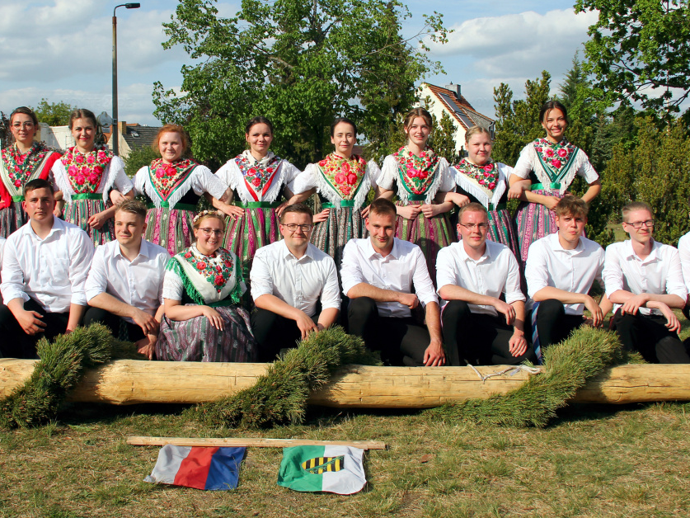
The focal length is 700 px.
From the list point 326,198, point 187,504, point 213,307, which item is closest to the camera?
point 187,504

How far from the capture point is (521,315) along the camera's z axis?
13.3 feet

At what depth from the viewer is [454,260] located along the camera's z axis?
4.23 metres

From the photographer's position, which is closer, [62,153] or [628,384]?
[628,384]

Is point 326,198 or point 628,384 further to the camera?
point 326,198

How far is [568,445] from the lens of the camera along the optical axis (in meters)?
3.14

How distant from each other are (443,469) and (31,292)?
2.61 meters

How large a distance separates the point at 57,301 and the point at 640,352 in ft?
11.3

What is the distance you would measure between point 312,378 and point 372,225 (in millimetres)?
1192

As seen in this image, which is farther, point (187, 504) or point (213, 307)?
point (213, 307)

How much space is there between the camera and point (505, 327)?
4101mm

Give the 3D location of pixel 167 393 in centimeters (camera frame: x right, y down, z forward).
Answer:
(-86, 65, 334)

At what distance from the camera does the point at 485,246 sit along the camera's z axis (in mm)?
4276

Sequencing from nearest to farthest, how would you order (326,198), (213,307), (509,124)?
(213,307) → (326,198) → (509,124)

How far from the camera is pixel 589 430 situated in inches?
132

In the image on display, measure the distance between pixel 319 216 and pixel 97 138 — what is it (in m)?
2.00

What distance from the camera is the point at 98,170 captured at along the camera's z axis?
15.5 ft

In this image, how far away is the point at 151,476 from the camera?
2.65 meters

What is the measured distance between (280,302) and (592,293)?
5.43 m

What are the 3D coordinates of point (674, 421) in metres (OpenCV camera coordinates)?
(1.55, 0.76, 3.43)

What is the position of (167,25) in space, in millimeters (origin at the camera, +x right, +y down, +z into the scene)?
(-4720, -6201, 18508)

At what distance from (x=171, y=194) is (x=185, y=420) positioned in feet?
6.43

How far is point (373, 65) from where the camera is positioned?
18.5 metres
